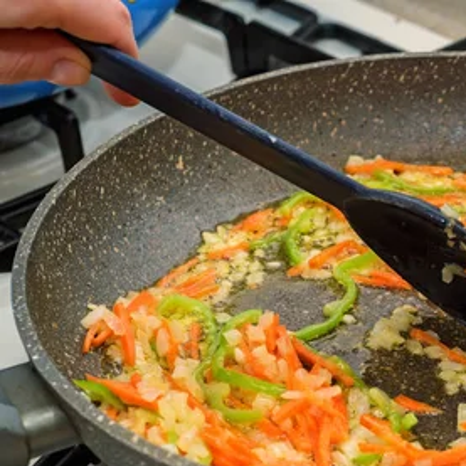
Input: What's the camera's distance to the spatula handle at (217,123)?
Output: Depth: 61.3 centimeters.
